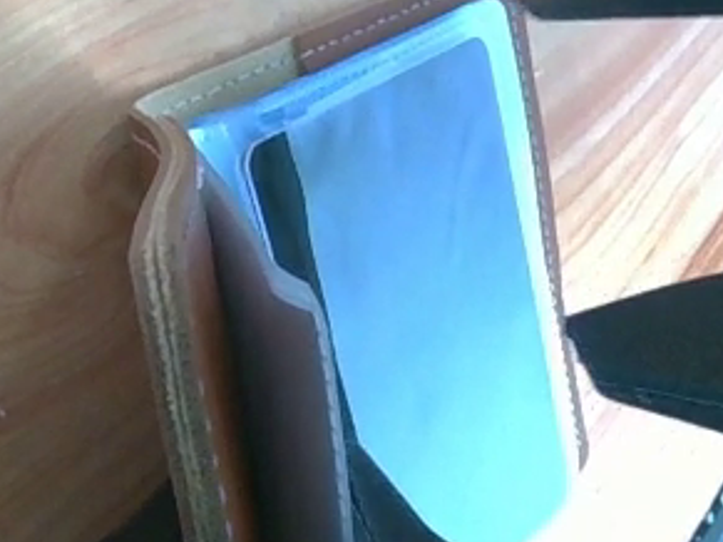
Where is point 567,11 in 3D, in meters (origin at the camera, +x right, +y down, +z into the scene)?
(0.021, -0.026, 0.113)

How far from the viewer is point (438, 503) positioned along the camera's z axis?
0.600ft

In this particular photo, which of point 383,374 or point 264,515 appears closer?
point 264,515

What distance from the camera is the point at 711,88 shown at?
27.5cm

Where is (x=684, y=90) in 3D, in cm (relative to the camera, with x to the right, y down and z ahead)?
(7.6, -4.2, 26.3)

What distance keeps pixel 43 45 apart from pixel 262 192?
1.35 inches

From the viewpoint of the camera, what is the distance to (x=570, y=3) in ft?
0.37

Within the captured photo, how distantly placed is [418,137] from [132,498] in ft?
0.23

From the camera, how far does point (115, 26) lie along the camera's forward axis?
134 millimetres

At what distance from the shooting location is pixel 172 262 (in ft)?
0.33

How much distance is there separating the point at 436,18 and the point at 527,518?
96mm

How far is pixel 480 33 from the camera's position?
0.607 feet

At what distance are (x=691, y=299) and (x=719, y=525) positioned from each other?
17.7cm

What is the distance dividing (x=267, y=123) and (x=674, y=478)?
0.17 m

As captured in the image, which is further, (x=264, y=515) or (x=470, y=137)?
(x=470, y=137)

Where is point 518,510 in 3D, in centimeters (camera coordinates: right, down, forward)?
(2.9, 4.6, 20.6)

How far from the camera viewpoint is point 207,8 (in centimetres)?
14.6

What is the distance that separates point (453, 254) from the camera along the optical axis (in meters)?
0.18

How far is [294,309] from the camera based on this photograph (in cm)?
9.9

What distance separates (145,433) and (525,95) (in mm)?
97
